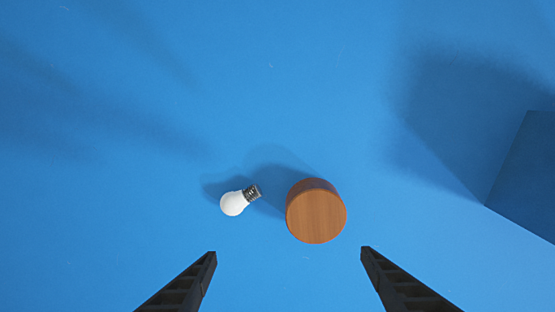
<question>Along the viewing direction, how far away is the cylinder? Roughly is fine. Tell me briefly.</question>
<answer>It's about 19 centimetres away.</answer>
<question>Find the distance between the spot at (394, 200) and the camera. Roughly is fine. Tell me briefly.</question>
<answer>The spot at (394, 200) sits about 21 centimetres away.</answer>
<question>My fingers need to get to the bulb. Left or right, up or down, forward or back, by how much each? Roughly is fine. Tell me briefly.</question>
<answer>4 centimetres to the left, 1 centimetre up and 7 centimetres forward to reach the bulb.</answer>
